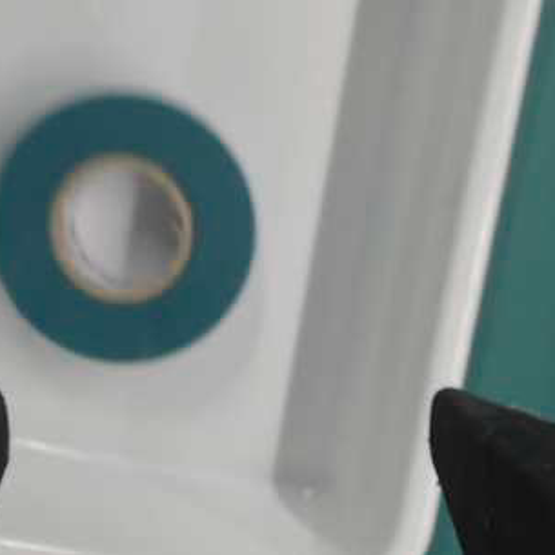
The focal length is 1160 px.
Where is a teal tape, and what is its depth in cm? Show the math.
Pixel: (150, 130)
Endpoints: (122, 97), (122, 359)
Apparent size = 359 − 97 = 262 px
Real size ≈ 6.8 cm
Distance from the camera = focal length × real size ÷ apparent size = 1160 × 6.8 ÷ 262 = 30.1 cm
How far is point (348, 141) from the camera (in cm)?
31.4
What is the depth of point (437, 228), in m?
0.289
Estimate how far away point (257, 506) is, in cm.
33.1
